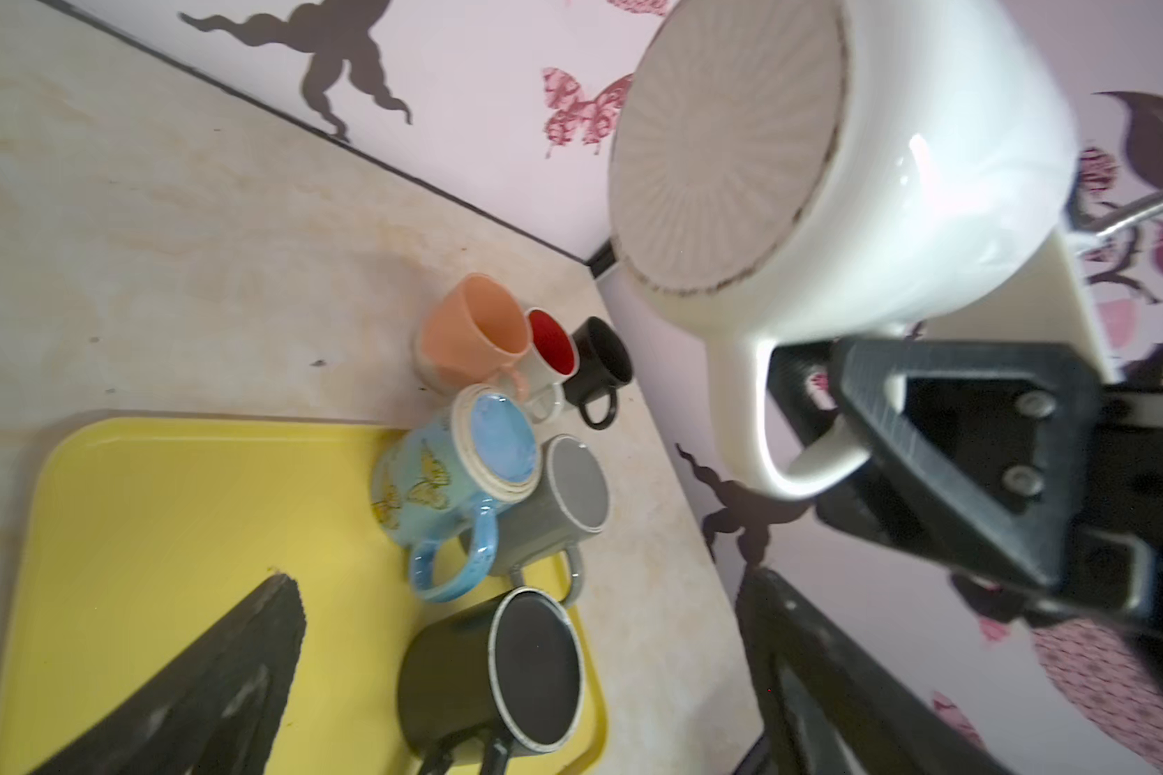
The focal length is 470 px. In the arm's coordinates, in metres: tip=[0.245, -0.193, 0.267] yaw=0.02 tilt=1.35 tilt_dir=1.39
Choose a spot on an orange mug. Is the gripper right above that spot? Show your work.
Orange mug: at (476, 335)
Spot straight below the gripper: (165, 760)
Offset right in the picture: about 0.098 m
Offset up in the picture: about 0.268 m
Picture right, in the arm's axes = (cos(yaw), sin(yaw)) = (cos(0.02), sin(0.02)) = (1.000, 0.020)
Picture up, in the arm's axes = (-sin(yaw), cos(yaw)) = (-0.020, 1.000)
Move = offset right * picture right + offset up * picture up = 0.098 * (1.000, 0.020) + 0.268 * (-0.020, 1.000) = (0.093, 0.270) m
Target = tip + move = (0.245, -0.193) + (0.093, 0.270) = (0.338, 0.077) m
Distance to move = sqrt(0.093^2 + 0.270^2) = 0.286 m
Lined up (within 0.02 m)? 0.286 >= 0.02, so no
